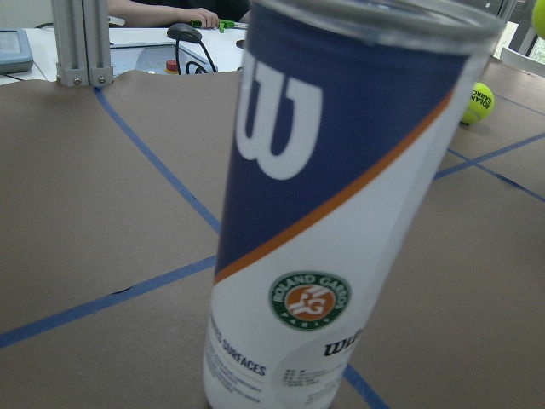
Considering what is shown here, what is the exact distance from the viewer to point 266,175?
124 mm

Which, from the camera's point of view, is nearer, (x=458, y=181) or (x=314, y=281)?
(x=314, y=281)

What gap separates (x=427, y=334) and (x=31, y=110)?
486 millimetres

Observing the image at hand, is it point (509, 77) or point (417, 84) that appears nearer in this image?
point (417, 84)

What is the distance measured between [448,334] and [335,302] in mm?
198

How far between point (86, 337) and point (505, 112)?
2.726 ft

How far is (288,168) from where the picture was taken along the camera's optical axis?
0.382 ft

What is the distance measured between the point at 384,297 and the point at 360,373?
7.6 cm

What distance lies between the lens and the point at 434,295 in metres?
0.33

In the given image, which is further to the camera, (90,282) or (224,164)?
(224,164)

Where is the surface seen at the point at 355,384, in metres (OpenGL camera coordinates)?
(0.052, -0.112, -0.248)

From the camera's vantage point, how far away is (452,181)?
0.50 meters

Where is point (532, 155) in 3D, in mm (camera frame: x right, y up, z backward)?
(408, 79, -618)

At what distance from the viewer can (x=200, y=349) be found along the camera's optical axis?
0.25m

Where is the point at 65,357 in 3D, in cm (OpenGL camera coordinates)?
(-12.2, -8.9, -23.2)

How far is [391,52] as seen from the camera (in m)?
0.09

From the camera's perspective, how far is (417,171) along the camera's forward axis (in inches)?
4.54

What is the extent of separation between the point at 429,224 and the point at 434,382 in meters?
0.19

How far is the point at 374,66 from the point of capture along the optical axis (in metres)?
0.10

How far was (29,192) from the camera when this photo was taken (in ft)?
1.14

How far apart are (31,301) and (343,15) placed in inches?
10.42

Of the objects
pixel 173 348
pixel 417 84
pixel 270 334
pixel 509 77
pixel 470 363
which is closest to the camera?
pixel 417 84

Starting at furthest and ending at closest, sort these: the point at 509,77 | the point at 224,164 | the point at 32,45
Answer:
the point at 509,77 > the point at 32,45 > the point at 224,164
